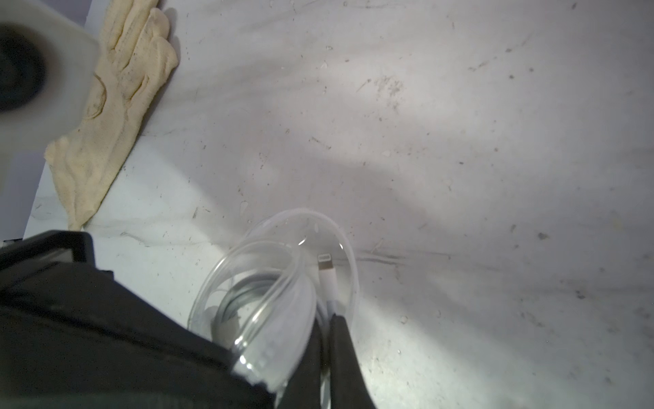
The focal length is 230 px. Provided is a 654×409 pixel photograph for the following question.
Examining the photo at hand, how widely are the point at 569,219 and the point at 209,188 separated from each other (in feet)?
0.706

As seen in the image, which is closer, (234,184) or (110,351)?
(110,351)

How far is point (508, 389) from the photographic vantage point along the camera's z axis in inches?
4.01

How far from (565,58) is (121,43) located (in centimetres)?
35.7

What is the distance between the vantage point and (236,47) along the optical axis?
18.1 centimetres

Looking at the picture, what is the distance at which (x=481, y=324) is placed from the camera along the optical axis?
0.352 feet

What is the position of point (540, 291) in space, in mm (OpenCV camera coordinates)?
(95, 37, 100)

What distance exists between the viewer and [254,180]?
0.165 meters

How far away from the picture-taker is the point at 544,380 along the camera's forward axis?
97 mm

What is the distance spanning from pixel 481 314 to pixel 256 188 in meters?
0.146

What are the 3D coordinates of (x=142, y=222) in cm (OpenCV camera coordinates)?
(-17.3, 2.0, 22.0)

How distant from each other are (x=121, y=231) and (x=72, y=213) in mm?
89

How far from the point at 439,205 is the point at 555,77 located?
70mm

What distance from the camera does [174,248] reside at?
19.8 centimetres

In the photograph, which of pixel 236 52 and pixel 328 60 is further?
pixel 236 52

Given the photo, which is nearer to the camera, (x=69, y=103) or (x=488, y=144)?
(x=69, y=103)

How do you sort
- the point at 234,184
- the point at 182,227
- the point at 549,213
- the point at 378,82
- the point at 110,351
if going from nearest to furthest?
the point at 110,351 → the point at 549,213 → the point at 378,82 → the point at 234,184 → the point at 182,227

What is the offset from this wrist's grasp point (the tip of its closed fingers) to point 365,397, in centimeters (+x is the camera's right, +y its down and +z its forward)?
(1.0, -0.3, -3.6)

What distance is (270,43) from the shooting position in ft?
0.548

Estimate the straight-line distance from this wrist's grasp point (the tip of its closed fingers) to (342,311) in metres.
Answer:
0.039

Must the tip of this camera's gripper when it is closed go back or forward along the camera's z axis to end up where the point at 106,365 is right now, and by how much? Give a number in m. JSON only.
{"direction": "back", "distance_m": 0.038}

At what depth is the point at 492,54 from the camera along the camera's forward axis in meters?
0.111

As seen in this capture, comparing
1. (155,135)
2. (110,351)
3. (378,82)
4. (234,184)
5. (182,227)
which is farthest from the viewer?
(155,135)

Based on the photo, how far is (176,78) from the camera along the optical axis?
0.211m

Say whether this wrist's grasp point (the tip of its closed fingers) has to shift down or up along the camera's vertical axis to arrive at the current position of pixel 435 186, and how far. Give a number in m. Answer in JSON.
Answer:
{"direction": "up", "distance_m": 0.057}

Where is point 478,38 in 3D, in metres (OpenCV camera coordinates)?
(0.077, -0.075, 0.114)
